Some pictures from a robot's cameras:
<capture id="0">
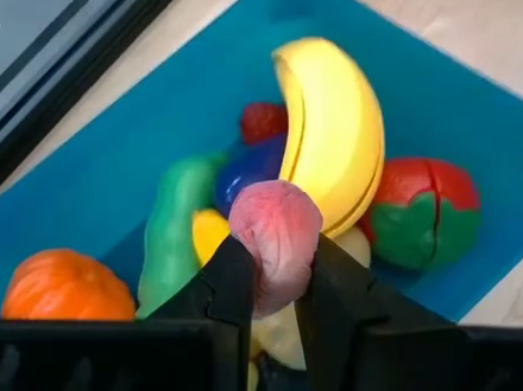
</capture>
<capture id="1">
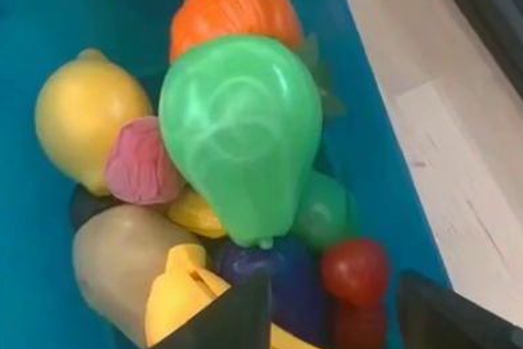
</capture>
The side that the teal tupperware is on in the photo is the left.
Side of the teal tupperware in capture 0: right.
